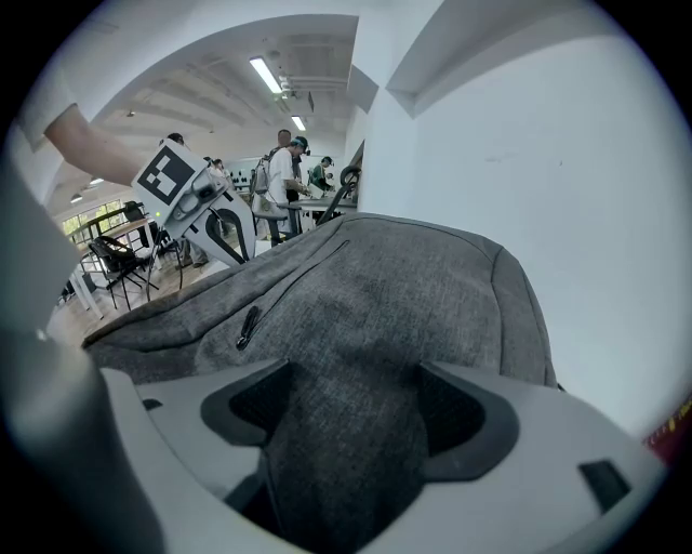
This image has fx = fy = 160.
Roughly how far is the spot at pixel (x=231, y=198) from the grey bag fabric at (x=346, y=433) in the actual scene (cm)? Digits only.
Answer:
28.1
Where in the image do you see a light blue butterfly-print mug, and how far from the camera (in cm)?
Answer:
light blue butterfly-print mug not found
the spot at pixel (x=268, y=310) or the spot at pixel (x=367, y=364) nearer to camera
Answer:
spot at pixel (x=367, y=364)
